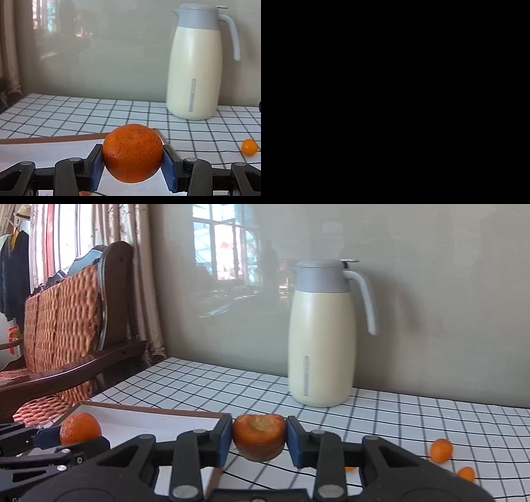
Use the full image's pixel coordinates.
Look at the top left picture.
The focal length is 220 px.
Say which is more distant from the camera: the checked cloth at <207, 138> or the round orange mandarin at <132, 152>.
checked cloth
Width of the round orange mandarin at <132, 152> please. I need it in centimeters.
3.7
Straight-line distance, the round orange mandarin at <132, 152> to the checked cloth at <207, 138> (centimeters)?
35.9
